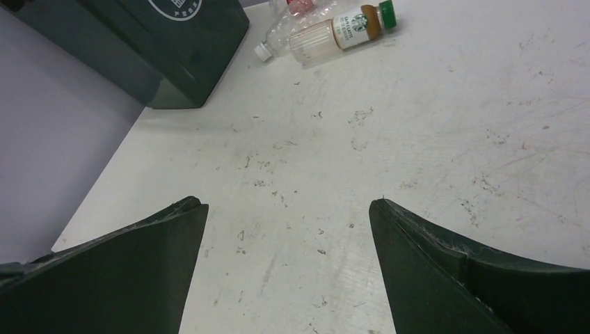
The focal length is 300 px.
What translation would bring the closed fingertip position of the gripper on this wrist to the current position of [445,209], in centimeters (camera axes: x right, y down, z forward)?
(15.8, 2.6, 15.5)

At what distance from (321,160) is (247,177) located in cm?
12.2

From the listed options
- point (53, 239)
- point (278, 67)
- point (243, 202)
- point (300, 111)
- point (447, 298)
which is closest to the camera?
point (447, 298)

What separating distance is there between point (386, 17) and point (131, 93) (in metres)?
0.554

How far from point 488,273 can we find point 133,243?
9.0cm

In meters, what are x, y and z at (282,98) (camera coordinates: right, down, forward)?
(-0.018, -0.117, 0.519)

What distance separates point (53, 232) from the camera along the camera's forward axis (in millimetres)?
658

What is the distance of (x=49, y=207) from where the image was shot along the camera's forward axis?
649 mm

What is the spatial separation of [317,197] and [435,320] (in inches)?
11.78

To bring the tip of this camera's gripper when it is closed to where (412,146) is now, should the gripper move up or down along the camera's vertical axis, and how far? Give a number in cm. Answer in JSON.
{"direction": "up", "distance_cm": 4.2}

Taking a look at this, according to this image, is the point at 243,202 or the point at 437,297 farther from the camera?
the point at 243,202

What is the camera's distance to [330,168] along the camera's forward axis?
0.397 metres

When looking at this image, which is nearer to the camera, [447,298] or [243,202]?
[447,298]

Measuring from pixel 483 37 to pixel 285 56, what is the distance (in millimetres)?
329

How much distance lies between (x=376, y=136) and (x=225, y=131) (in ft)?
0.921

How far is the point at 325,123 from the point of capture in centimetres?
44.2

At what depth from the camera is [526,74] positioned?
337mm

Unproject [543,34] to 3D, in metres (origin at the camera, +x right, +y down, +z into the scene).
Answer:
(0.296, -0.156, 0.353)

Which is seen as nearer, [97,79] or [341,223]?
[341,223]

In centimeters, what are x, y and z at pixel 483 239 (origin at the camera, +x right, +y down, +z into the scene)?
(17.6, 6.7, 27.6)

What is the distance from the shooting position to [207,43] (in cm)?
59.9

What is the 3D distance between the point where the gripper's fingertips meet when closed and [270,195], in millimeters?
274

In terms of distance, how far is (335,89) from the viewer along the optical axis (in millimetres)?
469

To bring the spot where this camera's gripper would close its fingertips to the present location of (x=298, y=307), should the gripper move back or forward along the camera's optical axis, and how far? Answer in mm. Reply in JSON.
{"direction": "forward", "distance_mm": 174}

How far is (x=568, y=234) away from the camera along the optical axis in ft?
0.818

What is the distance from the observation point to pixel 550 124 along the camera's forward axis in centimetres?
29.9

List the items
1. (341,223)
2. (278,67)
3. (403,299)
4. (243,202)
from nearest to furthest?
1. (403,299)
2. (341,223)
3. (243,202)
4. (278,67)
